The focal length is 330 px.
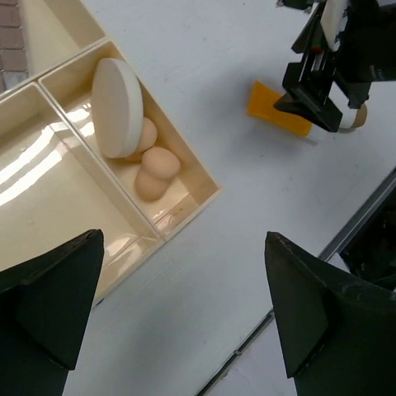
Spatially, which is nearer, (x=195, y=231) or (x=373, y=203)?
(x=195, y=231)

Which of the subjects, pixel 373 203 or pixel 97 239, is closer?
pixel 97 239

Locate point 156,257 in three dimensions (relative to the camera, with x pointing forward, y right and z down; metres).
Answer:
(0.350, -0.045, 0.065)

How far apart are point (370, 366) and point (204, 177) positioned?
25.9 centimetres

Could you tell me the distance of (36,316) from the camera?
87 mm

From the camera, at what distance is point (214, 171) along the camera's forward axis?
386mm

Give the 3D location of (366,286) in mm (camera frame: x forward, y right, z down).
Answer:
(84, 44, 23)

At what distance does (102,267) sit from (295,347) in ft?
0.84

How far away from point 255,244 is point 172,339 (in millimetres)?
147

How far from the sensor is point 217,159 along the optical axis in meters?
0.39

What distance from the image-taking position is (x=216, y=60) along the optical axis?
1.305 feet

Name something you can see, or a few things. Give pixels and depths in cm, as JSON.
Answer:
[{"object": "tray", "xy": [199, 169], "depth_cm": 31.1}]

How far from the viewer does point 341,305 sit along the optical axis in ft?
0.23

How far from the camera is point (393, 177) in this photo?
50.3cm

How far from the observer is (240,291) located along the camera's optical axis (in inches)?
15.26

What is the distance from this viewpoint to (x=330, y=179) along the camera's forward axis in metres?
0.46

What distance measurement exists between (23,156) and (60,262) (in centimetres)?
24.2

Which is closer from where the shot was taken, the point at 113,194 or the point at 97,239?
the point at 97,239
